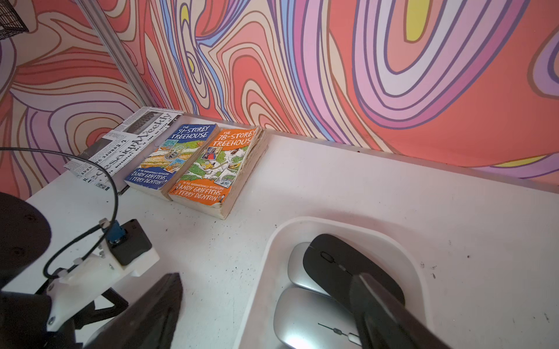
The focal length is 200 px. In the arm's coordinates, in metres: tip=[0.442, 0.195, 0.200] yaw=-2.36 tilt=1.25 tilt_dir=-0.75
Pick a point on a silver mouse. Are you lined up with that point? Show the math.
Silver mouse: pixel (313, 322)
Where the gripper would land if lowered straight down: (289, 338)
Offset right in the picture ≈ 0.028 m
Offset up in the picture ≈ 0.012 m
Picture right, in the arm's axes = (cos(yaw), sin(yaw)) = (cos(-2.36), sin(-2.36)) = (-0.710, -0.704)
Picture up, in the arm's axes = (-sin(yaw), cos(yaw)) = (0.704, -0.710)
Move = offset right · picture right + offset up · picture up = 0.028 · (-0.710, -0.704) + 0.012 · (0.704, -0.710) = (-0.011, -0.028) m
New position = tip + move = (0.442, 0.195) + (-0.011, -0.028) = (0.431, 0.167) m
Length of the move = √((-0.011)² + (-0.028)²) = 0.030 m
Lined up (within 0.02 m)? 0.030 ≥ 0.02, so no
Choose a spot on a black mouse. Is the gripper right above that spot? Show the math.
Black mouse: pixel (332, 261)
Where the gripper would land if lowered straight down: (289, 338)
Offset right in the picture ≈ 0.056 m
Offset up in the picture ≈ 0.062 m
Picture right, in the arm's axes = (cos(yaw), sin(yaw)) = (cos(-2.36), sin(-2.36)) = (-0.710, -0.704)
Picture up, in the arm's axes = (-sin(yaw), cos(yaw)) = (0.704, -0.710)
Move = offset right · picture right + offset up · picture up = 0.056 · (-0.710, -0.704) + 0.062 · (0.704, -0.710) = (0.004, -0.083) m
New position = tip + move = (0.442, 0.195) + (0.004, -0.083) = (0.446, 0.112) m
Length of the move = √(0.004² + (-0.083)²) = 0.083 m
Lined up (within 0.02 m)? 0.083 ≥ 0.02, so no
